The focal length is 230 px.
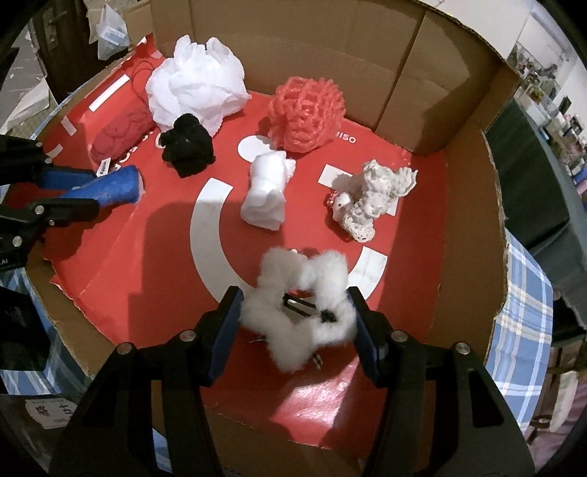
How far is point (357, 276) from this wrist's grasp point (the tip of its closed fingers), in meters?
0.043

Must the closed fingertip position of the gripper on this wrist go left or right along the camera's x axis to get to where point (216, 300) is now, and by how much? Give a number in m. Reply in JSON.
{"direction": "left", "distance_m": 0.046}

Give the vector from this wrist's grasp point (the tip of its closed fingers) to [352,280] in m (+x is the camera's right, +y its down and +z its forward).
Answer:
(0.038, -0.007, 0.009)

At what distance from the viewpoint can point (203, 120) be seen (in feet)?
0.500

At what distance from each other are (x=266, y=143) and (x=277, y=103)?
4.9 cm

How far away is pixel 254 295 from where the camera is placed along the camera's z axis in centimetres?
11.5

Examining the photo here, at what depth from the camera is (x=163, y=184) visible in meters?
0.151

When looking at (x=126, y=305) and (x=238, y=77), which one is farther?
(x=238, y=77)

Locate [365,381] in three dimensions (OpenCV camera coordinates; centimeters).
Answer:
(4.5, 9.0, 11.2)

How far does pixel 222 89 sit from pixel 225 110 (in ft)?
0.065

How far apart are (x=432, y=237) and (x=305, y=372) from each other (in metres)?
0.118

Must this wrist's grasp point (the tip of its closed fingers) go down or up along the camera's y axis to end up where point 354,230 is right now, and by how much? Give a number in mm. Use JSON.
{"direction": "up", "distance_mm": 39}

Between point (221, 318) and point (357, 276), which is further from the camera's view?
point (357, 276)

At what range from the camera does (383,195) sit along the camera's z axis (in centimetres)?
12.3

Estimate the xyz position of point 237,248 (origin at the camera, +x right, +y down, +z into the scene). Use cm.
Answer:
(-3.4, 0.9, 13.9)

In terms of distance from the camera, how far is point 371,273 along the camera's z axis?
141 millimetres

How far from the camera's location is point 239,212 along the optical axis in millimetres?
149

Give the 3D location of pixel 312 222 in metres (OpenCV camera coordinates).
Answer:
(0.014, -0.008, 0.152)

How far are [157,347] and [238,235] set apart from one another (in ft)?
0.285

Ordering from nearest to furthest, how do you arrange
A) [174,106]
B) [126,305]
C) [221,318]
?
[221,318] → [126,305] → [174,106]

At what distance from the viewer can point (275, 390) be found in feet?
0.350

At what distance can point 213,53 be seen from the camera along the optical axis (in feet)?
0.432

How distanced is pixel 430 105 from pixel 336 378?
8.39 inches

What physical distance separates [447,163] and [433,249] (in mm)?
84

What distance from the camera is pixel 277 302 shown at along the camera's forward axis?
0.113 metres

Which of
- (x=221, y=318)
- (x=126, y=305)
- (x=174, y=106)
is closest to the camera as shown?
(x=221, y=318)
